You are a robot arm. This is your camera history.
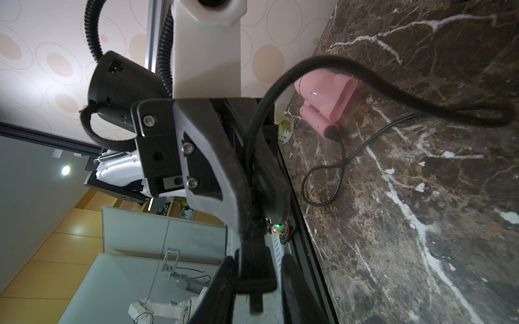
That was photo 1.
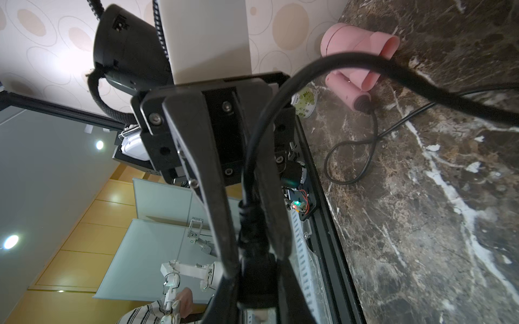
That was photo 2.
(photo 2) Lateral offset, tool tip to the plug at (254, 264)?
My estimate is 0.002 meters left.

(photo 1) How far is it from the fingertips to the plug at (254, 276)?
The fingertips are 0.018 meters from the plug at (254, 276).

